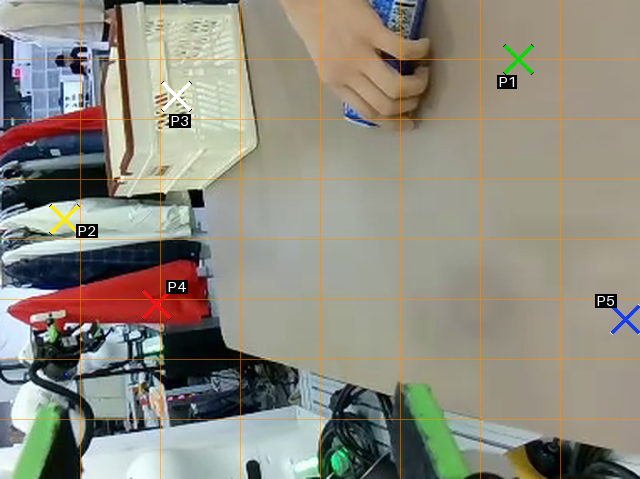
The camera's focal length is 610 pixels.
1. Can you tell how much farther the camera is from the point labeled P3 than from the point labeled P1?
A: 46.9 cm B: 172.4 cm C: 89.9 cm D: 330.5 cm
A
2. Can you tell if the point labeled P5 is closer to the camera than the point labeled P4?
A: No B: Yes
B
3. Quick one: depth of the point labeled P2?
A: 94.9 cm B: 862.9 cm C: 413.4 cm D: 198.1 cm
D
